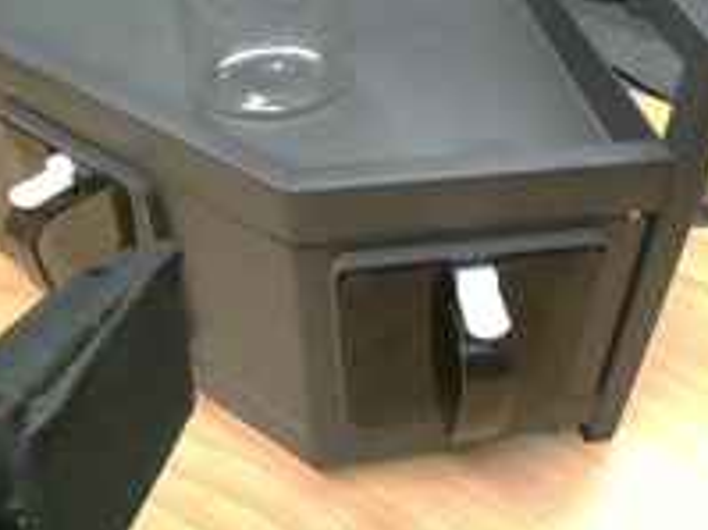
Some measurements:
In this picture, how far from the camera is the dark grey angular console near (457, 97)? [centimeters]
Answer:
Approximately 27 centimeters.
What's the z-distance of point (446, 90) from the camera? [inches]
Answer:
Looks like 11 inches.
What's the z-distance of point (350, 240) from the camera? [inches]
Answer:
It's roughly 9 inches from the lens.
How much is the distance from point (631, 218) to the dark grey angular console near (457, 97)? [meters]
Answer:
Looks like 0.08 meters.
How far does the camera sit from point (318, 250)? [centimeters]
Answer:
About 22 centimeters.
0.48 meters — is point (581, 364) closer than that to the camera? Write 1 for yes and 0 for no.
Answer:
1
